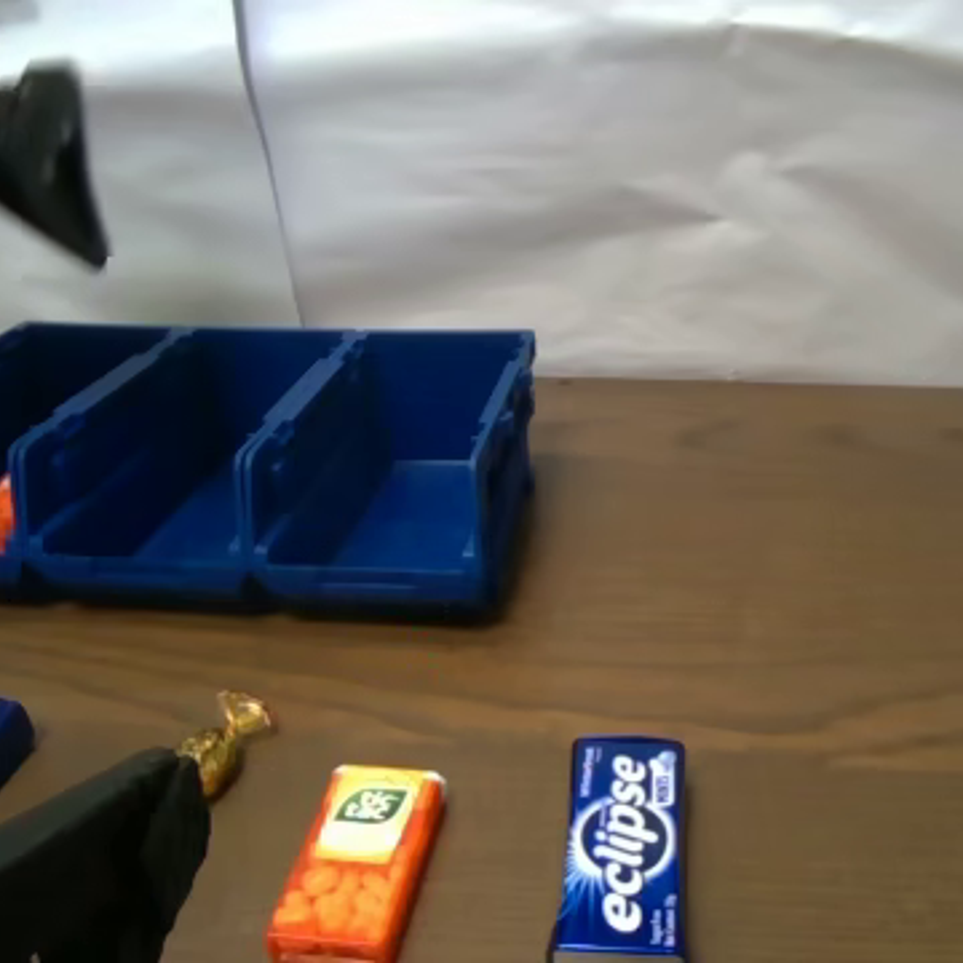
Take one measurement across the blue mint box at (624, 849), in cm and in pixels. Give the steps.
Actual size ~ 3.4 cm
Edges: (568, 849), (683, 849)
Size in pixels = 683 - 568 = 115 px
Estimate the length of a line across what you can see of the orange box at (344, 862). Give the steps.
Actual size ~ 3.8 cm
Edges: (303, 849), (417, 887)
Size in pixels = sqrt((417 - 303)**2 + (887 - 849)**2) = 120 px
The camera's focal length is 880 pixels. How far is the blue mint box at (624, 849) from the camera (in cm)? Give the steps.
Distance from the camera = focal length * actual size / size in pixels = 880 * 3.4 / 115 = 26.0 cm
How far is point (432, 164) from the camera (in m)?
0.559
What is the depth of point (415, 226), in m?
0.581
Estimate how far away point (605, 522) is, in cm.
46.4
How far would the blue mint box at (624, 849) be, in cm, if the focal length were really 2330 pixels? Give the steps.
Distance from the camera = focal length * actual size / size in pixels = 2330 * 3.4 / 115 = 68.9 cm
